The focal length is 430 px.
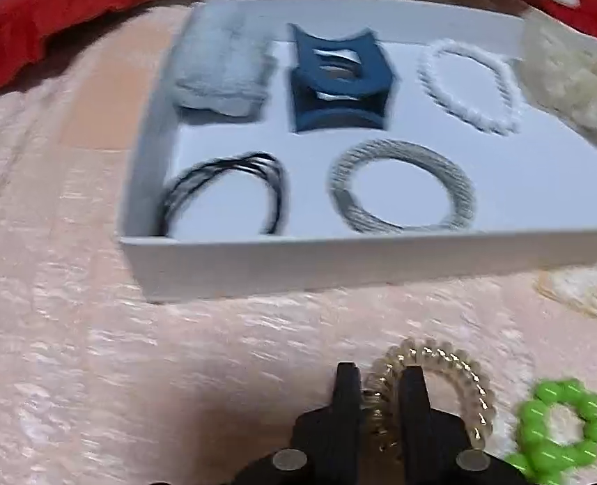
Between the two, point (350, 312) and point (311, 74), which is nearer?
point (350, 312)

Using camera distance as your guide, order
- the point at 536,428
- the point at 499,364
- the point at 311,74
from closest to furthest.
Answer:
the point at 536,428
the point at 499,364
the point at 311,74

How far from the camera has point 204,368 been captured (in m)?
0.127

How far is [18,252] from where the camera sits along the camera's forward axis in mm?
156

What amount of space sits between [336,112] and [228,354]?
0.121m

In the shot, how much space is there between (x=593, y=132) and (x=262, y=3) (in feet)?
0.733

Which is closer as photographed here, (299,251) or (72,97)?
(299,251)

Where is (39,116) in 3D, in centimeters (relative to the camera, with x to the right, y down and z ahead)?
(-16.1, -7.8, 22.0)

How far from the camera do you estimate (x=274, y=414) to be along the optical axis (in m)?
0.118

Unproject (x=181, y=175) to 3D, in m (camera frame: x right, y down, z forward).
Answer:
(-0.051, -0.029, 0.179)

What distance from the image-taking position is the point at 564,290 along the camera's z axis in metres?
0.145

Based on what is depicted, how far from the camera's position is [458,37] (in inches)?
10.79

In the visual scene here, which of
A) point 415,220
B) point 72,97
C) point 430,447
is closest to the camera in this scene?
point 430,447

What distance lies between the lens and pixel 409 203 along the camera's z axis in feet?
0.553

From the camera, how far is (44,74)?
10.15 inches

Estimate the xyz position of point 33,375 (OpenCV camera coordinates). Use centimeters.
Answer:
(-9.4, 4.2, 12.3)

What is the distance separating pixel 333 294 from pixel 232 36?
136 millimetres

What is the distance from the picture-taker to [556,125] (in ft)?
0.712

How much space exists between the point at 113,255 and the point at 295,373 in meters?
0.084

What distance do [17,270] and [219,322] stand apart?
0.309ft

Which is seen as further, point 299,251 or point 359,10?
point 359,10

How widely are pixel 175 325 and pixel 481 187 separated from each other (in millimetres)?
138

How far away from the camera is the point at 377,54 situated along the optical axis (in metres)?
0.202
